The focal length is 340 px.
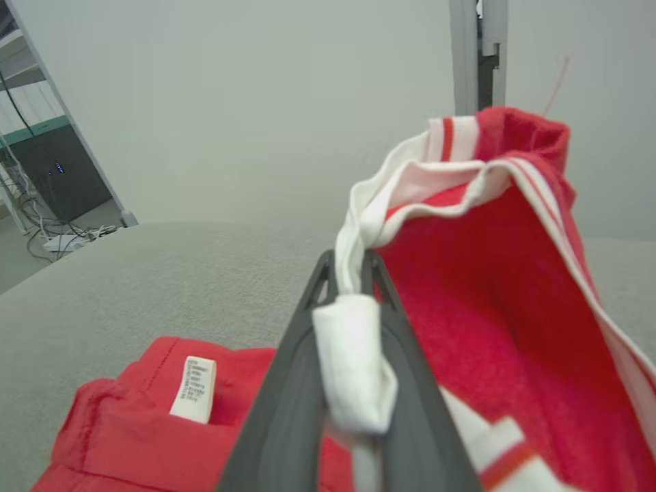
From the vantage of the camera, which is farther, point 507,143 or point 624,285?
point 624,285

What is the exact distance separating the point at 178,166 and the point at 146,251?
0.475m

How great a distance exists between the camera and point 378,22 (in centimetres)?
51.1

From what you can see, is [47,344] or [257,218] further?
[257,218]

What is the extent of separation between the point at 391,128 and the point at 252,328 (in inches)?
17.67

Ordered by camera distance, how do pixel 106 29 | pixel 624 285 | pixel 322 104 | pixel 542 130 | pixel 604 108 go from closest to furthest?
1. pixel 542 130
2. pixel 624 285
3. pixel 604 108
4. pixel 322 104
5. pixel 106 29

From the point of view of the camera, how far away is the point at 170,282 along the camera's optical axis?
0.383 m

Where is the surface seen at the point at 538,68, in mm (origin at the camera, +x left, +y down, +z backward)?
(-301, -255, -449)

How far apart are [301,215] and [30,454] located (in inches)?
24.28

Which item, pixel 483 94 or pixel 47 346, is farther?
pixel 483 94

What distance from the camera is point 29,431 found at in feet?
0.765

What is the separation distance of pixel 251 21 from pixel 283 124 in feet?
0.603

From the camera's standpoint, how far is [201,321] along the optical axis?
0.303 metres

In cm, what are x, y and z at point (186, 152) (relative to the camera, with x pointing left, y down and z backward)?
(34.5, -23.1, -84.0)

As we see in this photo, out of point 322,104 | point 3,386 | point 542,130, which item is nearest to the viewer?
point 542,130

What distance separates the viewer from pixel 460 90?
0.507 m

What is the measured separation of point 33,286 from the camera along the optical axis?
17.74 inches

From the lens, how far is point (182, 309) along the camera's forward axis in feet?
1.076

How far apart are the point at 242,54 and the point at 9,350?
577 mm

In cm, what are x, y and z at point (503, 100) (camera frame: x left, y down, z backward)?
(-27.1, -22.6, -49.3)

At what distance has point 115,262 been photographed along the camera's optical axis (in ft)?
1.516

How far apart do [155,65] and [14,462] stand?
758mm

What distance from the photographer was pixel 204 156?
82.6 cm
